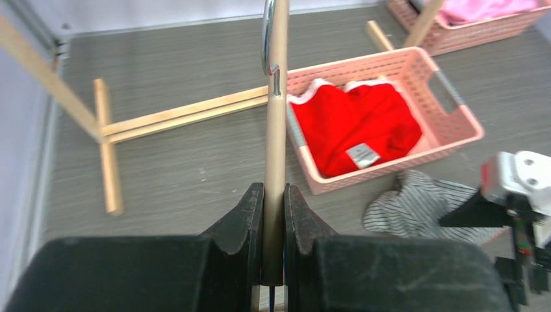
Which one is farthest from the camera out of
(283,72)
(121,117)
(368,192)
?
(121,117)

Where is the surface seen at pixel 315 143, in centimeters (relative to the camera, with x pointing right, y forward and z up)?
(6.3, 44.3, 2.2)

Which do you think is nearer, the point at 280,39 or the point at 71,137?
the point at 280,39

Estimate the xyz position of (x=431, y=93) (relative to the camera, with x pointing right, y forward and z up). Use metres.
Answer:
(0.292, 0.519, 0.119)

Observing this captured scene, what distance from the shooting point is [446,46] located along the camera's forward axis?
609 millimetres

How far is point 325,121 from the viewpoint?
17.79 inches

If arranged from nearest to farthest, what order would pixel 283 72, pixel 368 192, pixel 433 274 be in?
pixel 433 274 → pixel 283 72 → pixel 368 192

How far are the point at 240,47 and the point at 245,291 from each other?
2.015 feet

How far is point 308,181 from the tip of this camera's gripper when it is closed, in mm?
304

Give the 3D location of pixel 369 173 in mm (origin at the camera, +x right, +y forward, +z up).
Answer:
(142, 423, -23)

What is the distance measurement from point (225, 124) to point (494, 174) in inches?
16.04

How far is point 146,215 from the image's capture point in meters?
0.44

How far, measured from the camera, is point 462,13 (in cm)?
57.8

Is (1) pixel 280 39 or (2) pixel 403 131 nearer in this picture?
(1) pixel 280 39

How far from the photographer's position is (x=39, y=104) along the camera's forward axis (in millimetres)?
547

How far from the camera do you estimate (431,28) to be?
1.940 feet

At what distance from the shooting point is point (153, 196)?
455 mm

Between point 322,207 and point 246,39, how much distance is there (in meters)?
0.41

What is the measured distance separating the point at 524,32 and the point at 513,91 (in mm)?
214

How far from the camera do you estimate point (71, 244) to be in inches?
1.33

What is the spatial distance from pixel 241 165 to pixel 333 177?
0.17 meters

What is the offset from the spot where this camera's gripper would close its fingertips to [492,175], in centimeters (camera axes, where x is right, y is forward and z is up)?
(19.5, 9.6, 0.2)

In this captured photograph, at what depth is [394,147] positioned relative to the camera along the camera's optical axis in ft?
1.53

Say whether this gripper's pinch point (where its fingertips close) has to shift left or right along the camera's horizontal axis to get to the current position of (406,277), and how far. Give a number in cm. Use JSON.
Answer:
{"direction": "right", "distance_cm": 1.7}

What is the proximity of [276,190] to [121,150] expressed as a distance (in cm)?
45.0

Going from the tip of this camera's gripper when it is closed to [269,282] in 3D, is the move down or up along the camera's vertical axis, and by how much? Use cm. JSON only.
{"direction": "down", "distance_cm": 3.3}

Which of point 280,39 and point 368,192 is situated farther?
point 368,192
